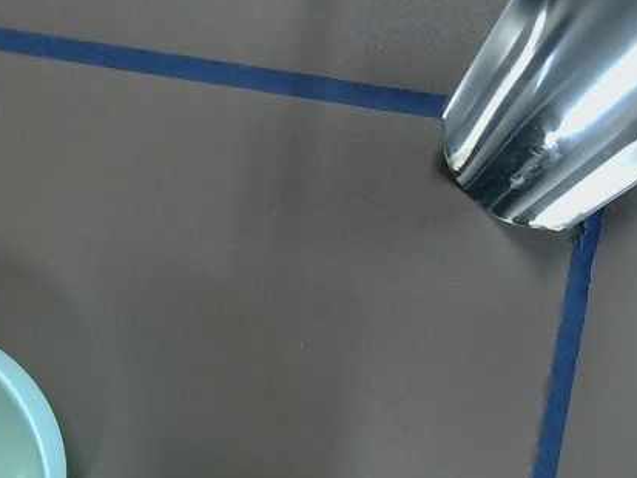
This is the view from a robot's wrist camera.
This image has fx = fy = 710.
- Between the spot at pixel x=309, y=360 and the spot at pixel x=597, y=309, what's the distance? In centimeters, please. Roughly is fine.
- approx. 13 cm
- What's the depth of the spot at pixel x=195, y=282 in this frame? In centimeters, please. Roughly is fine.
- approx. 32 cm
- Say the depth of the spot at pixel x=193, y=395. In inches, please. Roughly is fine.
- approx. 12 in
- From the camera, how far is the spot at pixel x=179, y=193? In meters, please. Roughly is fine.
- approx. 0.32 m
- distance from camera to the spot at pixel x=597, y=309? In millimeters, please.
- approx. 298 mm
